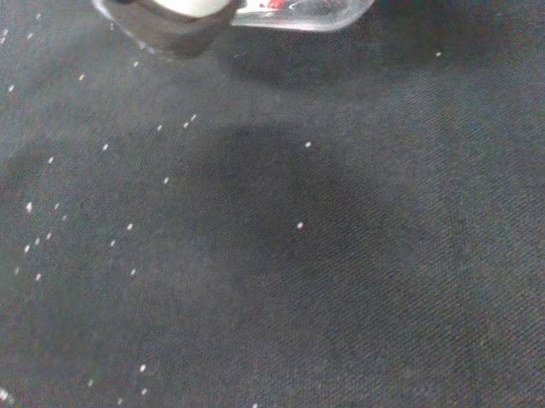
Tell me if the point at (269, 385) is nearer to the camera than 17 cm. Yes or no?
yes
What is the true 3D distance from the point at (230, 209) to the point at (269, 385)? Report lengths in centimetres. Just the number.
4.6
I want to know how far the point at (187, 307) is from the camera. Report lengths in centimetres. Just the number.
12.8
Between the point at (411, 266) and the point at (272, 20), which is at greater depth?
point at (272, 20)
Find the depth of the point at (230, 209). Report lengths in centimetres. Just the number.
13.8
Say the depth of the point at (325, 327). Report lengths in centimetres. Just the number.
12.0
Could you estimate how far the point at (224, 113) is from the camera? Report lengths in centimetres. Just the number.
15.4
